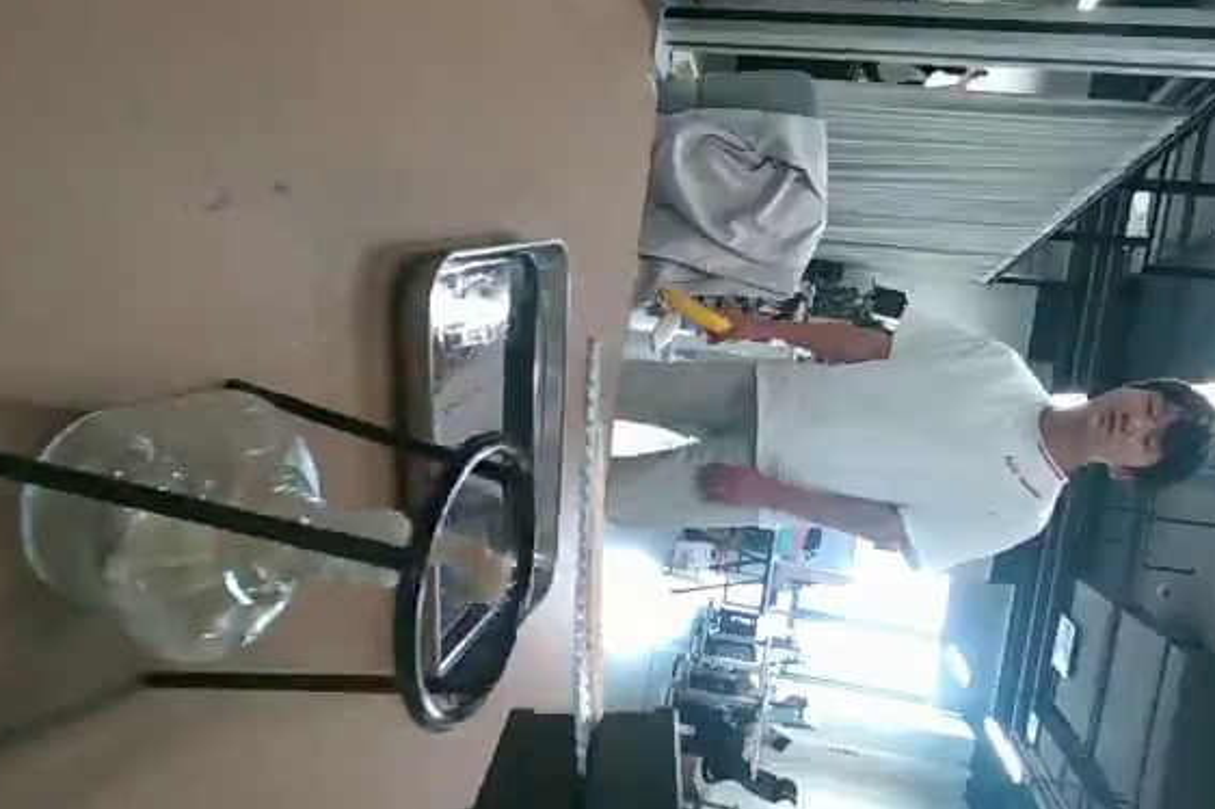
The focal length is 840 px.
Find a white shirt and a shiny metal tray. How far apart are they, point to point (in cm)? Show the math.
White shirt: at (928, 431), depth ≈ 168.0 cm
Shiny metal tray: at (481, 312), depth ≈ 49.7 cm
Offset across the image ≈ 66.8 cm
Depth offset = 168.0 - 49.7 = 118.3 cm
Total distance = √(offset across the image² + depth offset²) = √(66.8² + 118.3²) = 135.9 cm
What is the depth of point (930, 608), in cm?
627.7
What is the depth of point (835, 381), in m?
1.744
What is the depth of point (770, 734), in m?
6.568
